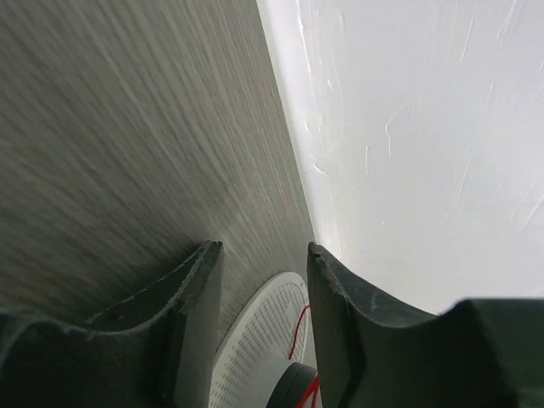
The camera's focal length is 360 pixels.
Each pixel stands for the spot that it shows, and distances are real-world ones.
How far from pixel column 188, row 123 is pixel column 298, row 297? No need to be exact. 20cm
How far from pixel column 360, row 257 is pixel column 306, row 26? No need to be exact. 26cm
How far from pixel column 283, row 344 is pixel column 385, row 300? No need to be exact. 21cm
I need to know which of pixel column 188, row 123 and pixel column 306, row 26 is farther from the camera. pixel column 306, row 26
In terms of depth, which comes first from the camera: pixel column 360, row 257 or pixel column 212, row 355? pixel column 212, row 355
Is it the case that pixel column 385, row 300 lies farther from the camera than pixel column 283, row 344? no
